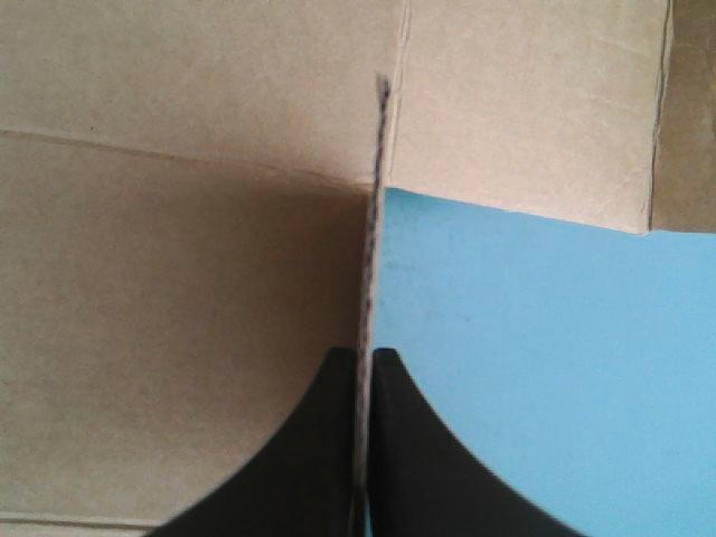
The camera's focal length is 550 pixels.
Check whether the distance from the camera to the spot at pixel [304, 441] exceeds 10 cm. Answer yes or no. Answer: no
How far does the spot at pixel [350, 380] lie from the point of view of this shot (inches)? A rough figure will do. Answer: 4 in
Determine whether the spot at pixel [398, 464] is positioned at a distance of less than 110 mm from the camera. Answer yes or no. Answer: yes
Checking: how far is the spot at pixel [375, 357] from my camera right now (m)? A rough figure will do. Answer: 0.11 m
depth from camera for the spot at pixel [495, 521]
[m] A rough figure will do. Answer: 0.06 m
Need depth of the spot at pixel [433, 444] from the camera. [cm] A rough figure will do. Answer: 8 cm
